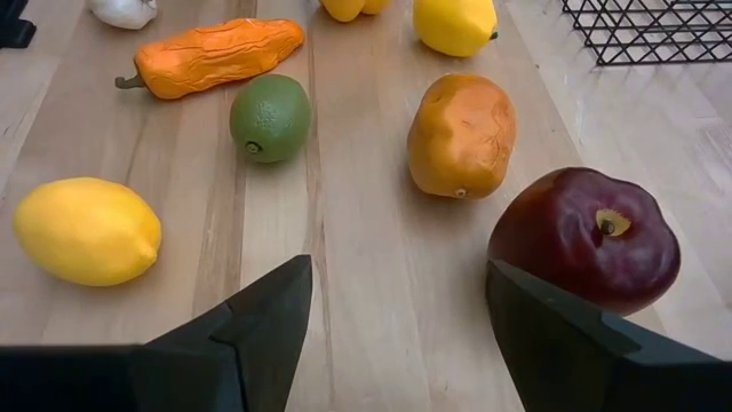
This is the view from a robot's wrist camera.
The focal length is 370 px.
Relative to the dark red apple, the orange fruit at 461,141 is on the left in the image.
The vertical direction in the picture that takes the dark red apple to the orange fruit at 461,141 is up.
